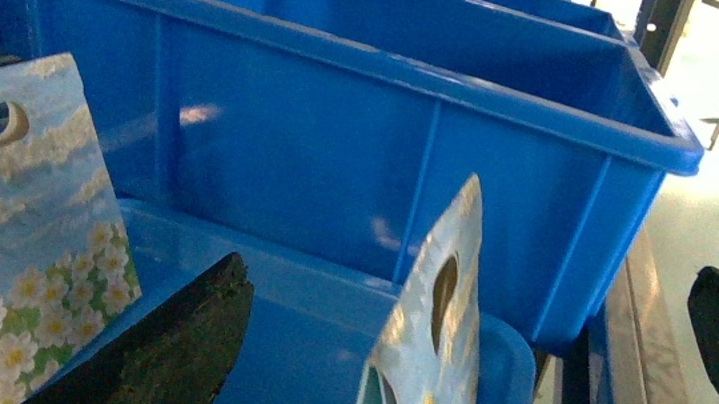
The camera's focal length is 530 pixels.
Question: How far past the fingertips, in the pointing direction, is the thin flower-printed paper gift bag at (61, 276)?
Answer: 12.5 centimetres

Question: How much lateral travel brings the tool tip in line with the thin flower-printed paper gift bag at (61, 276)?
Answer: 20.0 centimetres to the left

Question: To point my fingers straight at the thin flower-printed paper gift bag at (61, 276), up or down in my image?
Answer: down

